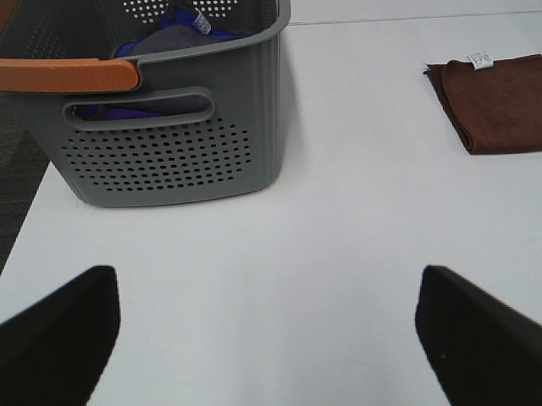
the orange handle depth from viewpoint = 12.1 in
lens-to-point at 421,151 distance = 19.2 in
